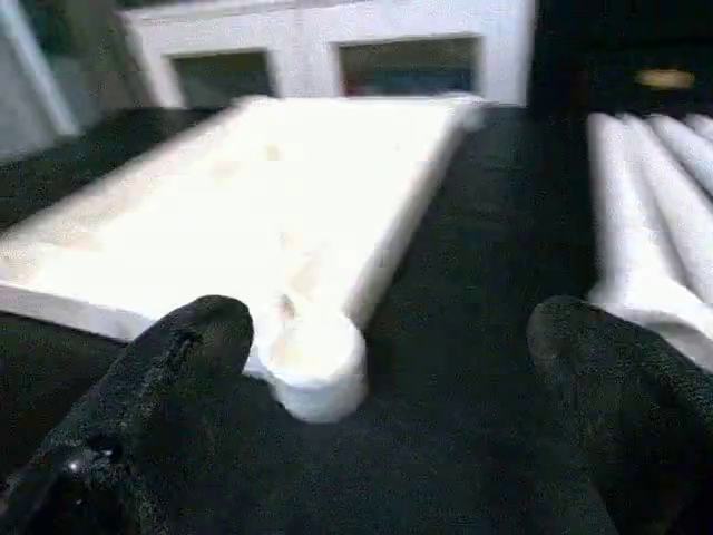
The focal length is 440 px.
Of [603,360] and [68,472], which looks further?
[603,360]

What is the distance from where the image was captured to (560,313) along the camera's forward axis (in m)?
0.087

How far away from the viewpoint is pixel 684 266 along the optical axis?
314 mm

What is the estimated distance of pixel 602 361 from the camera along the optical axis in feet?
0.246

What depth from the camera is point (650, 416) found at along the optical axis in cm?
6.6

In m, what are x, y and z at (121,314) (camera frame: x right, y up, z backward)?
(-0.190, -0.034, -0.354)

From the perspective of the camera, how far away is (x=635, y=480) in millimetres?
69

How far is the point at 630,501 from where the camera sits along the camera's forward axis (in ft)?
0.229

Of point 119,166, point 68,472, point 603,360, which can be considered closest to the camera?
point 68,472

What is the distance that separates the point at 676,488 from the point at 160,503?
0.074m

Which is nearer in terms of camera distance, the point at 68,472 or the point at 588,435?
the point at 68,472

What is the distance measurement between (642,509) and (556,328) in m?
0.032

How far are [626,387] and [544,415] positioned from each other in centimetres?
21.9

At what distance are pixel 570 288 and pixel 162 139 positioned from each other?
2.358ft

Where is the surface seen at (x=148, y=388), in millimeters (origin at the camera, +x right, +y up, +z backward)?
(-31, -17, -65)

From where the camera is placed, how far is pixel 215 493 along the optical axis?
9.75 inches

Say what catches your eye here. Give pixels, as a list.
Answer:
- round socket (319, 358)

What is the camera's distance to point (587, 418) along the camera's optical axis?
0.078 metres
